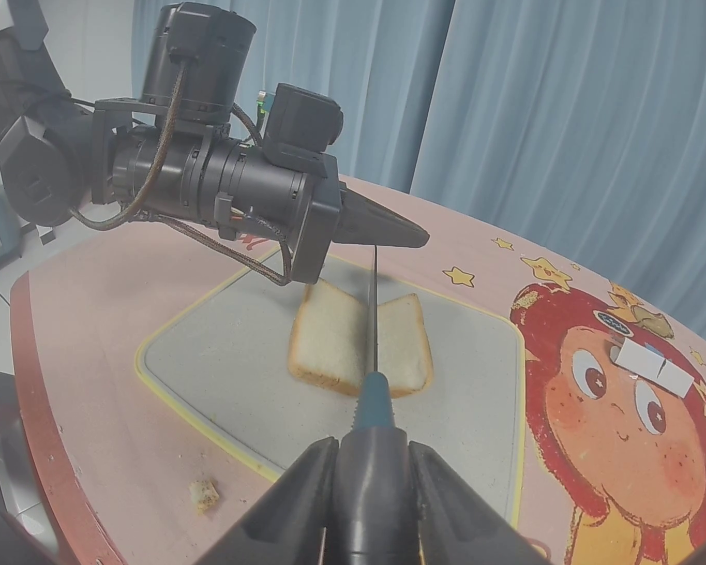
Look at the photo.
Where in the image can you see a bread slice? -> x=328, y=348
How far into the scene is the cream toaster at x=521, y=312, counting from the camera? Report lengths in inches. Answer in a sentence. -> I don't see a cream toaster.
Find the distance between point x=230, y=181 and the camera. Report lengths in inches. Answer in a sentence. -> The distance from the camera to point x=230, y=181 is 5.5 inches.
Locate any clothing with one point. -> This photo doesn't show any clothing.
